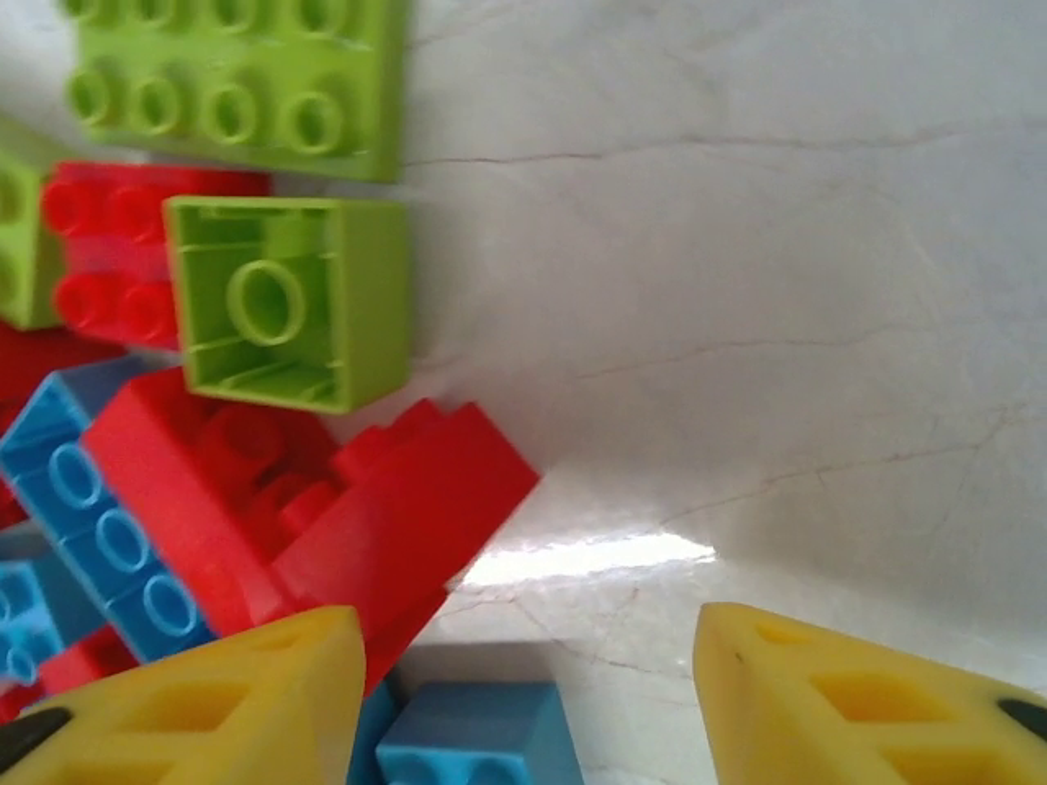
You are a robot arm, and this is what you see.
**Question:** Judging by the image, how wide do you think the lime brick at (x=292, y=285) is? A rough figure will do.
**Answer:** 4 cm

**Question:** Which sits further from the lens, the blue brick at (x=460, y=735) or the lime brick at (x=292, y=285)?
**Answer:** the blue brick

